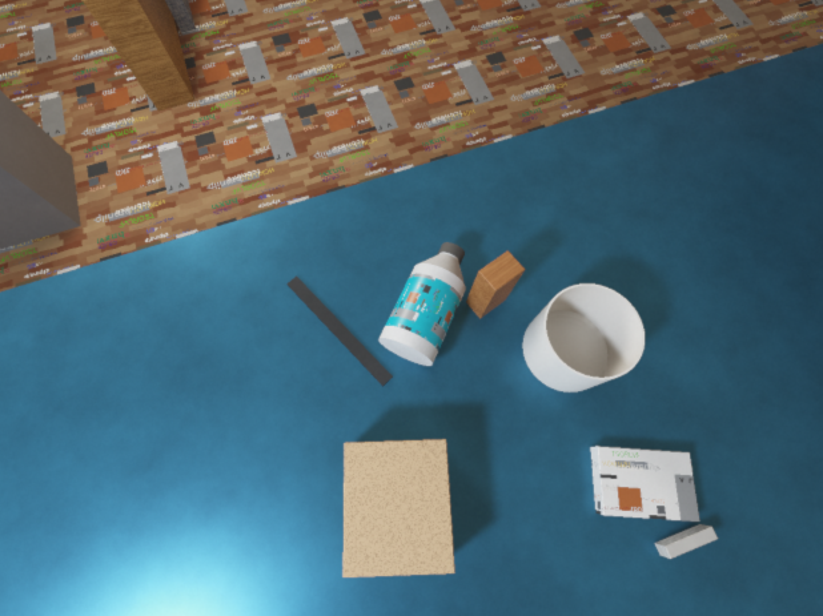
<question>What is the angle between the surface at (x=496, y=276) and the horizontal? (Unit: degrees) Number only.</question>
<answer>1</answer>
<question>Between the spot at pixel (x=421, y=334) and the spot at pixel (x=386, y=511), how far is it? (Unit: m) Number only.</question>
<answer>0.172</answer>
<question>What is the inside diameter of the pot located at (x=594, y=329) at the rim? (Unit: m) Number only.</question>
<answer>0.097</answer>
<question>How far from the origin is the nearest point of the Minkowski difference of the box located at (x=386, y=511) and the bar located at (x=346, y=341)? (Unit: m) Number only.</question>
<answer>0.063</answer>
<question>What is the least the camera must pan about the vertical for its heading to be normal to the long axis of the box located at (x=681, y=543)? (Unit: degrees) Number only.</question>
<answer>19</answer>
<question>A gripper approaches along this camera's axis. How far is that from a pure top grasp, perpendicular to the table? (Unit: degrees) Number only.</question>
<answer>19</answer>
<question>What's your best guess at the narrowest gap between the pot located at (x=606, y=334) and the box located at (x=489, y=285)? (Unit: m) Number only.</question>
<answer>0.041</answer>
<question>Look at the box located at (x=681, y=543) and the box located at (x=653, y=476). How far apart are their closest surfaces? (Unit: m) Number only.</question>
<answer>0.007</answer>
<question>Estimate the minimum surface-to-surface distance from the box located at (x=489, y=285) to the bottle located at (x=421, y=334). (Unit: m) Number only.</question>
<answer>0.006</answer>
